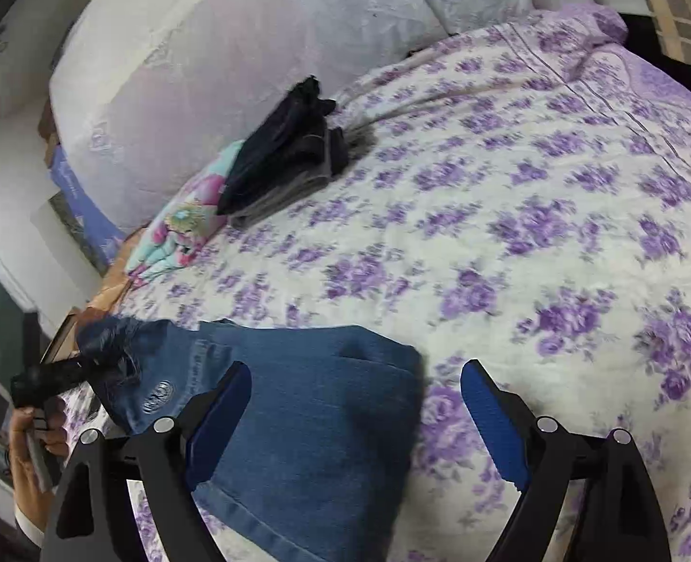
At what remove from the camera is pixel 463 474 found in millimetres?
115

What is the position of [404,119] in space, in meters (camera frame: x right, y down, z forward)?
(0.110, -0.309, 0.500)

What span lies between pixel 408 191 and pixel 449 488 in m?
0.31

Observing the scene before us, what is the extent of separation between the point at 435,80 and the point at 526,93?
18.8cm

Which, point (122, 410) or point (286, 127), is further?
point (286, 127)

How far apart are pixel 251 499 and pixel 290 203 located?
466 mm

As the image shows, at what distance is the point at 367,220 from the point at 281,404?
22.9 cm

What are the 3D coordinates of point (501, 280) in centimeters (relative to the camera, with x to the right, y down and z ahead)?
(10.7, -0.1, 18.3)

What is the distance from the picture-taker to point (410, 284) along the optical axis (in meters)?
0.23

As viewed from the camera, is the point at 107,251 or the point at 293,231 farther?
the point at 107,251

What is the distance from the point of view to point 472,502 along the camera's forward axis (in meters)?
0.10

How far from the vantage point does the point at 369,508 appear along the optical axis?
0.11 meters

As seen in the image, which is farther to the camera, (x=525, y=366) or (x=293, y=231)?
(x=293, y=231)

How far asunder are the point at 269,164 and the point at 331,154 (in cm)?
10.6

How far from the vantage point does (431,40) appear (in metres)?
0.48

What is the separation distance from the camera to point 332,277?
0.928ft

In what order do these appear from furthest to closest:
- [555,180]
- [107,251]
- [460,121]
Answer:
[107,251], [460,121], [555,180]

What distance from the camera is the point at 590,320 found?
126 mm

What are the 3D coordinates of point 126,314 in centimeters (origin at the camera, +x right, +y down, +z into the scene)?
(-58.1, 8.6, 62.4)

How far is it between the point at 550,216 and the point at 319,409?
22.3 centimetres

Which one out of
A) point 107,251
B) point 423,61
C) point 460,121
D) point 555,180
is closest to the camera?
point 555,180

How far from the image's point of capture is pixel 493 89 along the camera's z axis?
0.41 metres

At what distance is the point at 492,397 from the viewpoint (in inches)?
3.26
